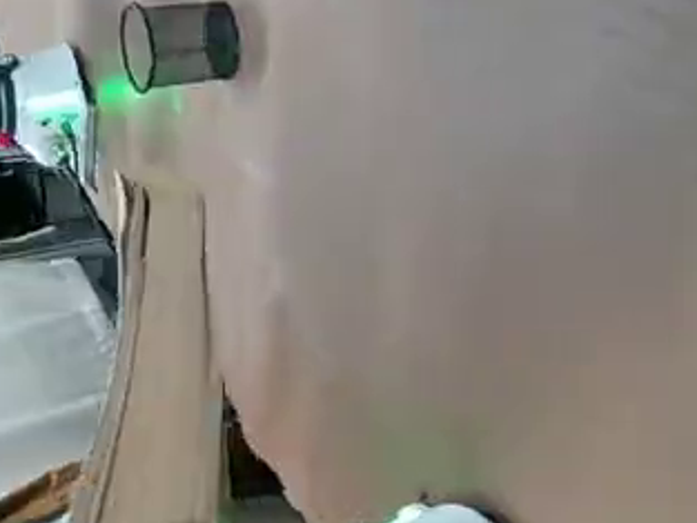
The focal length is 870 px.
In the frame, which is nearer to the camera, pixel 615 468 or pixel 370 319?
pixel 615 468

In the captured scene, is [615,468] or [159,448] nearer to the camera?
[159,448]

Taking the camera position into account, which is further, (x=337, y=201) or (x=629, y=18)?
(x=337, y=201)

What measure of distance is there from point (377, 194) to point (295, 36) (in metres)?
0.176

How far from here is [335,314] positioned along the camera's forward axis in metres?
0.822

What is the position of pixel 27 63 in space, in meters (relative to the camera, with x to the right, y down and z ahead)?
(-0.516, -0.320, 1.337)

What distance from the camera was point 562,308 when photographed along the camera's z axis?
0.569 meters

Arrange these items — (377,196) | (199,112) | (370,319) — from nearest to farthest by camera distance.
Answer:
(377,196) → (370,319) → (199,112)

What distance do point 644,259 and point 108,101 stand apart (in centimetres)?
98.2

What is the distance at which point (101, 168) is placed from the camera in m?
1.400

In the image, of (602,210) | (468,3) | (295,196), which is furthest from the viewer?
(295,196)

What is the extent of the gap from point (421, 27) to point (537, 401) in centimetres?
27.6

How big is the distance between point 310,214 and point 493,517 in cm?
31.7

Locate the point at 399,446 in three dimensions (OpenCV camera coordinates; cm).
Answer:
(4.3, 16.3, 77.1)

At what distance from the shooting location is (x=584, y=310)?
553 mm

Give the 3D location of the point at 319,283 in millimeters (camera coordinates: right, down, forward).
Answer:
(-30, 22, 835)

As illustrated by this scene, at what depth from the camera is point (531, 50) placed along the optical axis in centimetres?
54.7

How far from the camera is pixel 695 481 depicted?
1.669 ft

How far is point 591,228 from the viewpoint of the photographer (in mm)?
536

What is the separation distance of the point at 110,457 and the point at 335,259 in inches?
27.16

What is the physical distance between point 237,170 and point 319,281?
188mm

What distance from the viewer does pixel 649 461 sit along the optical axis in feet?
1.756

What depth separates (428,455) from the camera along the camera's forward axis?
73.2 centimetres
